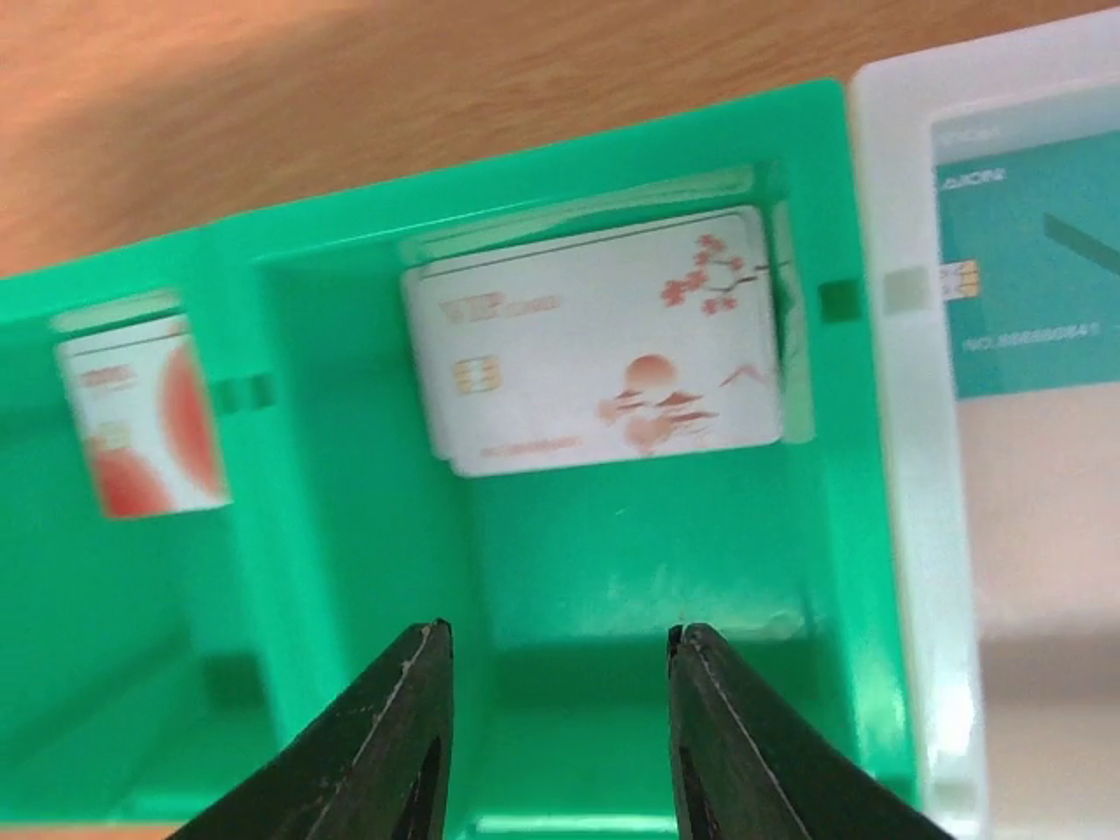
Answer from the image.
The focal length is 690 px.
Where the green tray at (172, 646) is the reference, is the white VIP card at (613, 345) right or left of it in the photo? right
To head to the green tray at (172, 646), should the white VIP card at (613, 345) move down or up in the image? down
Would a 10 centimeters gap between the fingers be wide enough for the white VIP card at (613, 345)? yes
